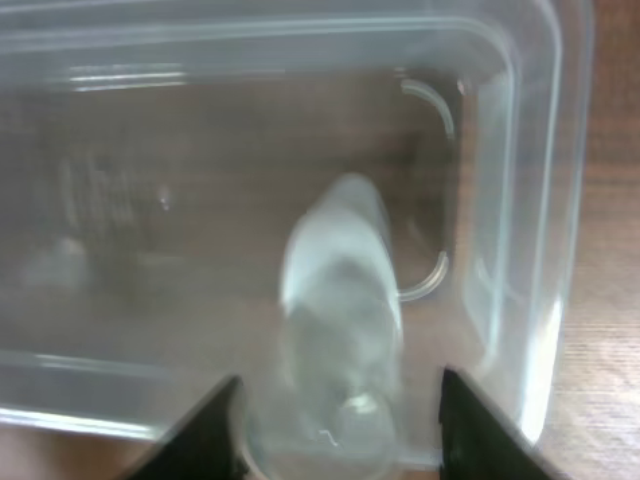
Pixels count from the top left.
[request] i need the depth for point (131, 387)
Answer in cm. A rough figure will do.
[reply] Around 26 centimeters
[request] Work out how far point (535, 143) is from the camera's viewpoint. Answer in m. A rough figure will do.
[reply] Around 0.19 meters
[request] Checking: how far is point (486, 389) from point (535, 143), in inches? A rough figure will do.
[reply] Around 5 inches
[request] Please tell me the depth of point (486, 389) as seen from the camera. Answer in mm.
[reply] Around 219 millimeters
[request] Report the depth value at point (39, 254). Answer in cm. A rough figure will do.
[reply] Around 25 centimeters
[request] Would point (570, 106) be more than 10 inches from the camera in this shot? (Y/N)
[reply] N
